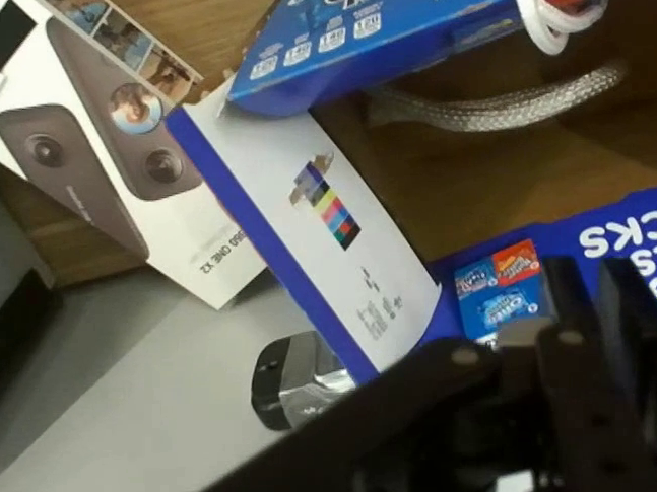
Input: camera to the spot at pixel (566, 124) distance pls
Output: Roughly 48.7 cm from the viewpoint.
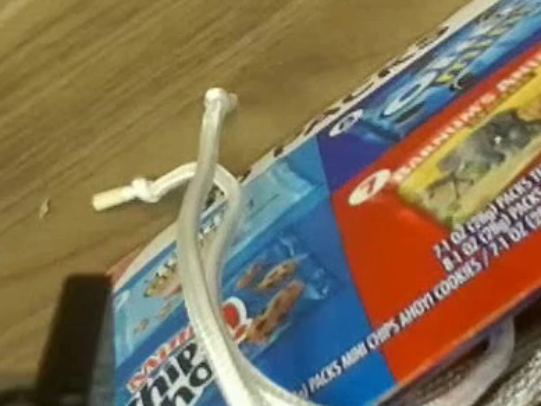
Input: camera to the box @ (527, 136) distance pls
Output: Roughly 26.4 cm from the viewpoint.
